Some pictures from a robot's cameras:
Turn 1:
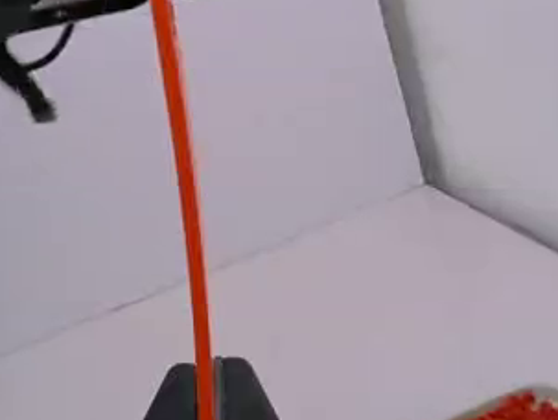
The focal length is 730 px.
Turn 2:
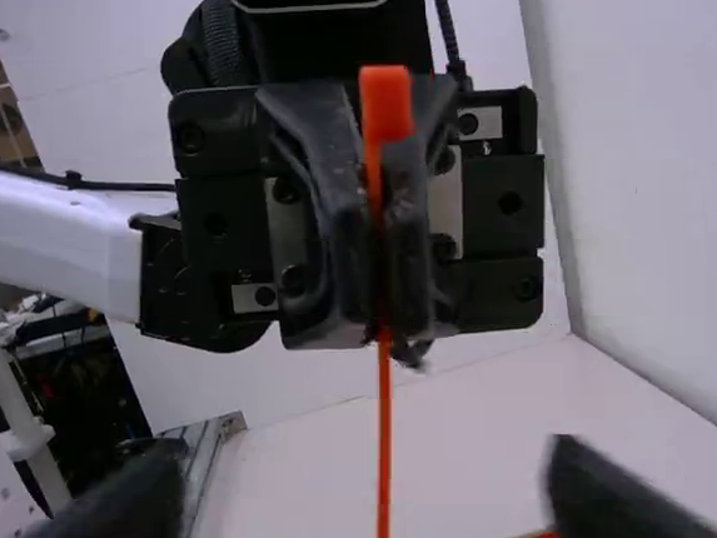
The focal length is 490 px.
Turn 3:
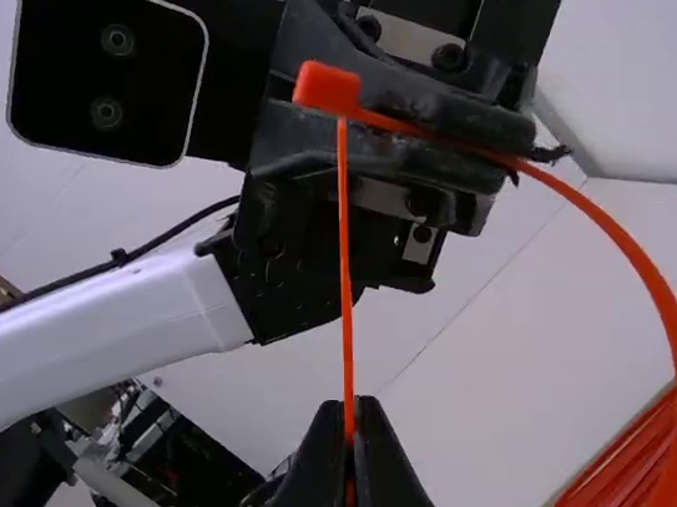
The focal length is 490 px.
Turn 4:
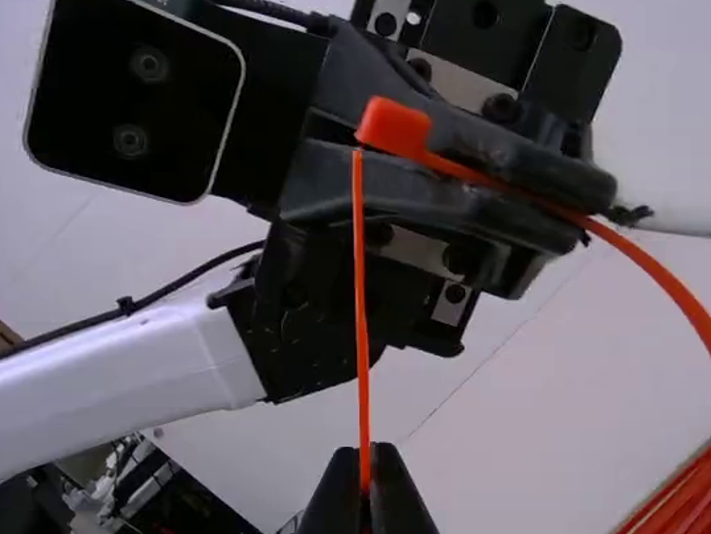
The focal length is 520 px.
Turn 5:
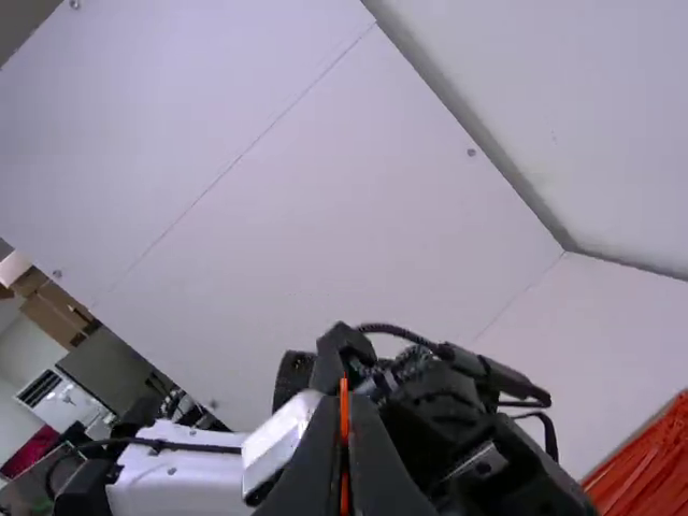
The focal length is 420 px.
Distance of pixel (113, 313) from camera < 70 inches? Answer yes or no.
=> Yes.
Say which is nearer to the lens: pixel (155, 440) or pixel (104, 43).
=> Pixel (155, 440).
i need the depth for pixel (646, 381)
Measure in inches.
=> 21.9 inches.
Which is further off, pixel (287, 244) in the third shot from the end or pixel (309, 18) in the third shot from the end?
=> Pixel (287, 244) in the third shot from the end.
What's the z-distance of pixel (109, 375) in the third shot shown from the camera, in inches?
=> 9.6 inches.
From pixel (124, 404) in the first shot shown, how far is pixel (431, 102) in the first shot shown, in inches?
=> 20.5 inches.
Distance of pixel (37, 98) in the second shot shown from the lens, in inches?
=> 28.8 inches.
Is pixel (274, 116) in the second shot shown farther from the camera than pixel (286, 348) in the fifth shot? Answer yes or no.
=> No.
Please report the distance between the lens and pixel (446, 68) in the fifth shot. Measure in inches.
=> 30.5 inches.
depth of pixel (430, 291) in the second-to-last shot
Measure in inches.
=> 6.1 inches.
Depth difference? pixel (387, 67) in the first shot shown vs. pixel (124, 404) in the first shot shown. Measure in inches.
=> 8.4 inches.
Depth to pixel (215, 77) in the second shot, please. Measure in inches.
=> 7.8 inches.
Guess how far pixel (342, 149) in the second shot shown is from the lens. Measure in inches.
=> 3.3 inches.
